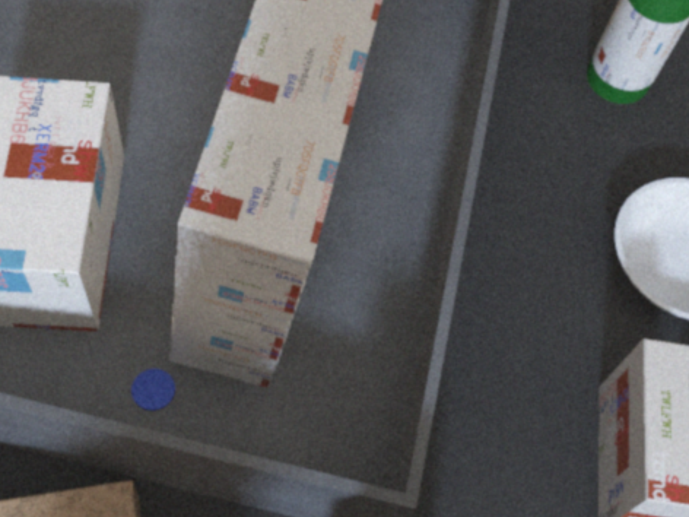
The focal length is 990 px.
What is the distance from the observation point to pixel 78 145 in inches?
20.73

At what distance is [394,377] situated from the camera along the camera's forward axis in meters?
0.562

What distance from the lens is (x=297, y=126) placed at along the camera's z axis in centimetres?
43.6

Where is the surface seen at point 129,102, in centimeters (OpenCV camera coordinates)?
(-13.9, -10.0, 63.3)

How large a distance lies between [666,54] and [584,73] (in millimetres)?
62

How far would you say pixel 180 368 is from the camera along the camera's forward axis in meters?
0.553

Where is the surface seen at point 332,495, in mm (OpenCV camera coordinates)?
(-6, 112, 470)

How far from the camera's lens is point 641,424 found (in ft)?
1.616

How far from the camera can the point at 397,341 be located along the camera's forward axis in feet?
1.879

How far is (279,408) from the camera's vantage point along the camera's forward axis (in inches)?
21.57

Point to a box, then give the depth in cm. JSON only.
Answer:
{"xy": [279, 136], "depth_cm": 43.2}

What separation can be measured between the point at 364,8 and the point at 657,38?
0.230m

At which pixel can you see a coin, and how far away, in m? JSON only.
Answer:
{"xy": [154, 389], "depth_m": 0.544}

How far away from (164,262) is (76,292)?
0.259 feet

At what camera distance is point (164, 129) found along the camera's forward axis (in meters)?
0.626

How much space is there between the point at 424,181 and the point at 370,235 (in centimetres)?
5.3
